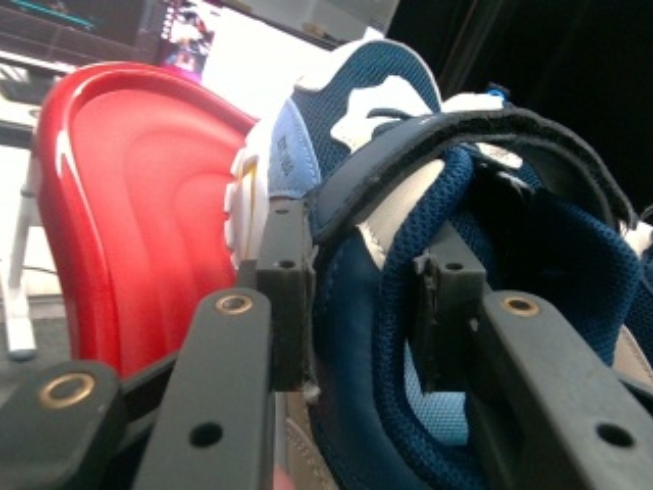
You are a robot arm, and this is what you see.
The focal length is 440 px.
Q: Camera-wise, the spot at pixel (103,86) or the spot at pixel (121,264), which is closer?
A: spot at pixel (121,264)
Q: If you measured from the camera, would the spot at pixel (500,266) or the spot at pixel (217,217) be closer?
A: spot at pixel (500,266)
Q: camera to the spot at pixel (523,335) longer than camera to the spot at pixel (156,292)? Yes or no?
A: no
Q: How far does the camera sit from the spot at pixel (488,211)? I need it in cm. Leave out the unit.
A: 13.2
